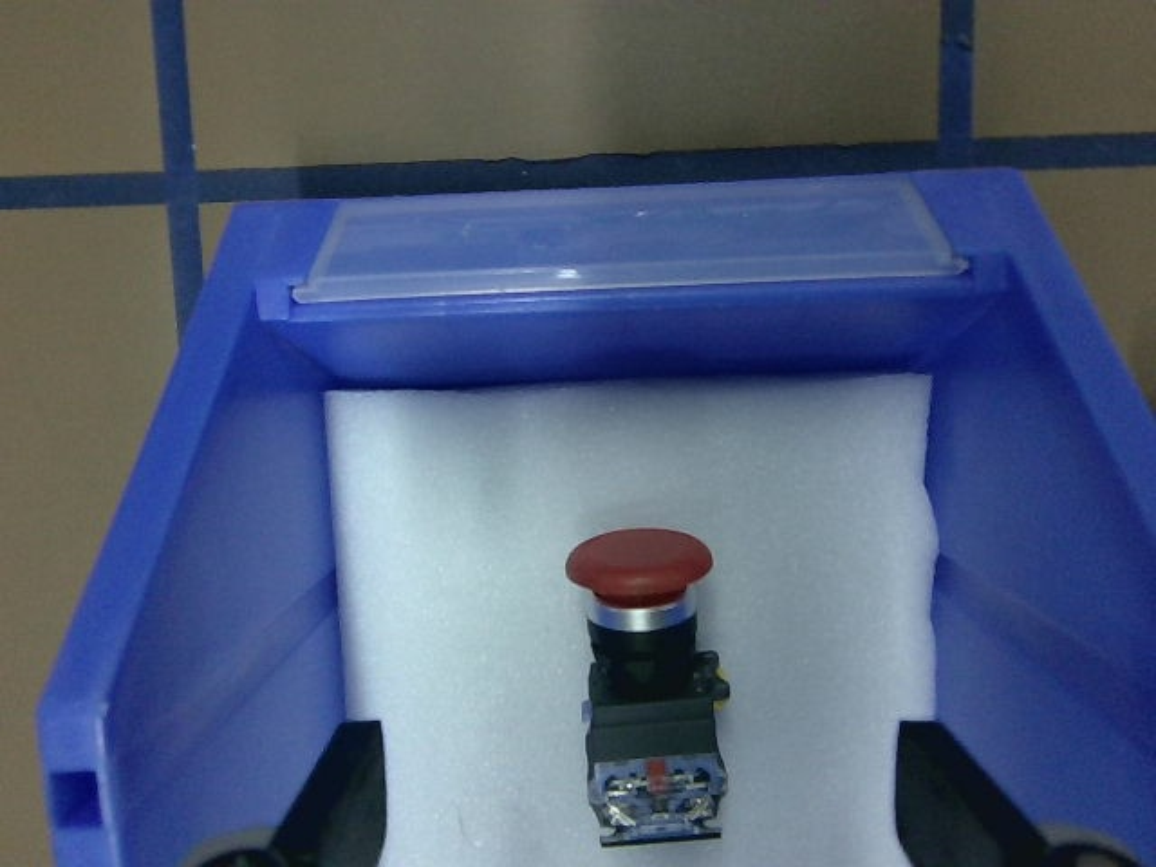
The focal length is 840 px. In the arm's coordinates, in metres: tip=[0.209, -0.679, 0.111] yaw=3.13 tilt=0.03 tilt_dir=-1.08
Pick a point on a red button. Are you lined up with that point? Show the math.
Red button: pixel (633, 568)
Spot straight below the gripper: (636, 647)
Offset right in the image ~ -0.001 m
Offset up in the image ~ 0.021 m
Image right, in the arm's axes = (cos(yaw), sin(yaw)) = (cos(3.13), sin(3.13)) = (-1.000, 0.012)
Image up, in the arm's axes = (-sin(yaw), cos(yaw)) = (-0.012, -1.000)
Move = offset right * image right + offset up * image up = -0.001 * (-1.000, 0.012) + 0.021 * (-0.012, -1.000) = (0.001, -0.021) m
Goal = tip + move = (0.209, -0.679) + (0.001, -0.021) = (0.210, -0.700) m
Length of the move = sqrt(0.001**2 + (-0.021)**2) = 0.021 m
Lined up (within 0.02 m)? 0.021 >= 0.02, so no
